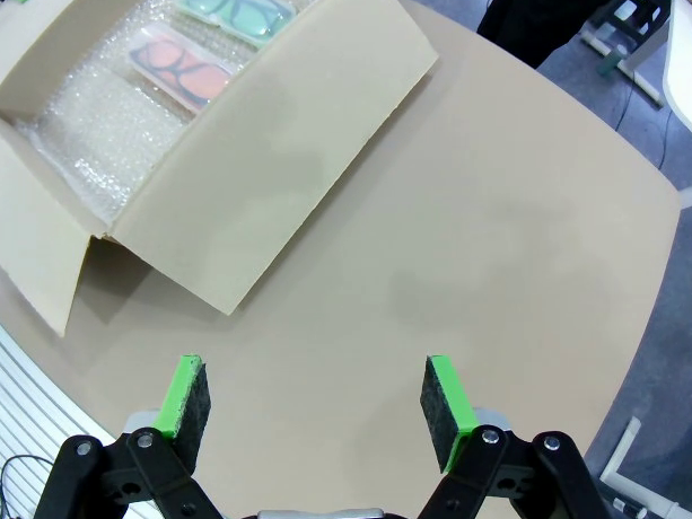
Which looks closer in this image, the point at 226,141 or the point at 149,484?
the point at 149,484

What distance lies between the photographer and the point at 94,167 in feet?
1.259

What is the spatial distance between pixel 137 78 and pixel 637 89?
1944 millimetres

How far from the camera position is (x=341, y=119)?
0.352 metres

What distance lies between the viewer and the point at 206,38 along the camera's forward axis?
40.7 cm

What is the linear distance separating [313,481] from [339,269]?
0.681 ft

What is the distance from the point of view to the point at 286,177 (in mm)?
341

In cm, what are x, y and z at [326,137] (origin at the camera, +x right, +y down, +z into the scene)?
(-1.7, -10.8, 35.0)

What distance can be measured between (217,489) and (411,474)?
193 mm

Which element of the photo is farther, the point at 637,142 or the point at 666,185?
the point at 637,142

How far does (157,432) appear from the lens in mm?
95

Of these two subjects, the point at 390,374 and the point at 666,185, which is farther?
the point at 666,185

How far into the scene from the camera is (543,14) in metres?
0.795

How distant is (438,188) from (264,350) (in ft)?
0.749

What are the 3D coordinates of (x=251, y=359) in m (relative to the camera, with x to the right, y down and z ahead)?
(-0.088, 0.093, 0.366)

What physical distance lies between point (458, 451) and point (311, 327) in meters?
0.273

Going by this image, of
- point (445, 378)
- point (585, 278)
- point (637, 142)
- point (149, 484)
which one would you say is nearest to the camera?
point (149, 484)

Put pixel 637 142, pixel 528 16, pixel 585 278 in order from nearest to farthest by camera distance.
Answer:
pixel 585 278
pixel 528 16
pixel 637 142

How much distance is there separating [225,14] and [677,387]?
1.907 m

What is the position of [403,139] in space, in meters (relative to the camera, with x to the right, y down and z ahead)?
(0.058, -0.122, 0.399)

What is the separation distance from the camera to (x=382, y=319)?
37.5 cm

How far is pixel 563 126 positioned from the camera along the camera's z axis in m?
0.410

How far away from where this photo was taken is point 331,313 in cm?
37.4
